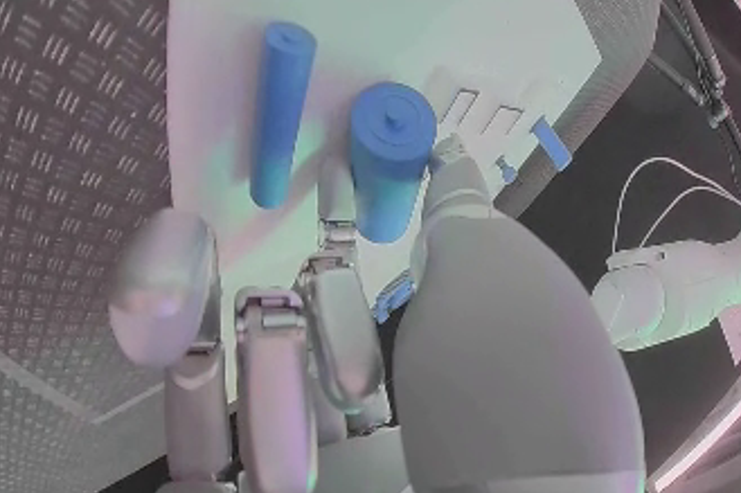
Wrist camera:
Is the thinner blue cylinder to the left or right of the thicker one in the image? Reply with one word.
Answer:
Left
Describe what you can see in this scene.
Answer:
A grey robotic hand reaches toward a pale board, with its fingers around a thick blue cylinder. A thinner blue cylinder and a few small blue parts are also on or near the board. There is a patterned metallic-looking surface on the left, and a pale mechanical part with thin cables on the right.
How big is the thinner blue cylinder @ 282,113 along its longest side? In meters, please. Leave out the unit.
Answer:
0.048
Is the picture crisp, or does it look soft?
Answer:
It looks rather soft and hazy, with faint pink and green tints.
